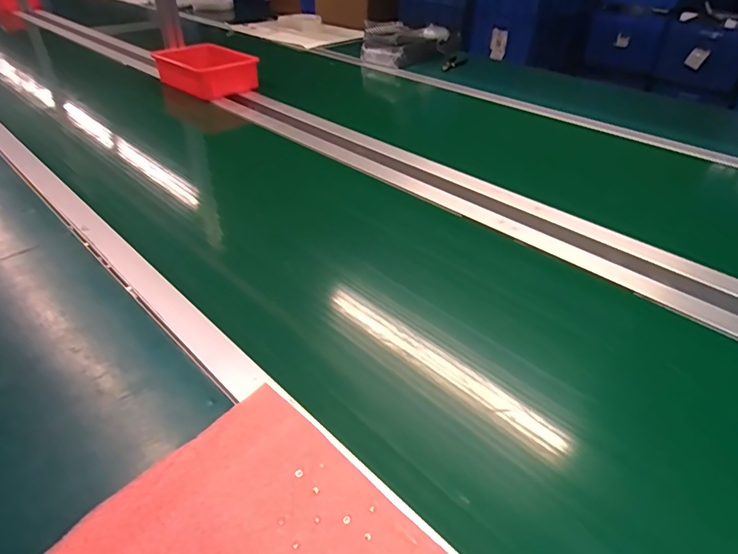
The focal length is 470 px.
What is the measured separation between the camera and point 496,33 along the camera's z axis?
8.399 ft

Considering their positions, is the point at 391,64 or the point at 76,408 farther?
the point at 391,64

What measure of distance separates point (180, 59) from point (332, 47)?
1.778ft

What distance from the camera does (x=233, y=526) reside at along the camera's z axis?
341 millimetres

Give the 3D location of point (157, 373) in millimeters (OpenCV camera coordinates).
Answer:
(-208, 94, 461)

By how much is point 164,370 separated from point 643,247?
2.081 ft

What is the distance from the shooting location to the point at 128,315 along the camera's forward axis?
1.753ft

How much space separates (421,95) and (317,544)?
1435 mm

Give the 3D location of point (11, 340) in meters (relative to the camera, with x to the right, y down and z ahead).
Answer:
(-0.378, 0.067, 0.496)

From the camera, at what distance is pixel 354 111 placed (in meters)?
1.542

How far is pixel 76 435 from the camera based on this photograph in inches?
16.31

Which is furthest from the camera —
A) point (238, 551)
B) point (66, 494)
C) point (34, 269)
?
point (34, 269)

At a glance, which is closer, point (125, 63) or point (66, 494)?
point (66, 494)

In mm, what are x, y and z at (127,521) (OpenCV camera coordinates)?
(-176, 178, 341)

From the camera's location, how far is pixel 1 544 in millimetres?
342

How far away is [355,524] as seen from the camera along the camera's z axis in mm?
343

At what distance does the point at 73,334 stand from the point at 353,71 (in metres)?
1.187

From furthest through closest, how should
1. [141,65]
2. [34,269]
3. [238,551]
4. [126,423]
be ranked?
[141,65], [34,269], [126,423], [238,551]

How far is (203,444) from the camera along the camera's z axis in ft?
1.278

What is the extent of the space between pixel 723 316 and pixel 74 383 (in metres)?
0.722

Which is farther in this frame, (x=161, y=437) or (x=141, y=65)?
(x=141, y=65)

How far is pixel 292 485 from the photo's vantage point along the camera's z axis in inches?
14.39

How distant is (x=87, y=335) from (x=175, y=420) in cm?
16.6
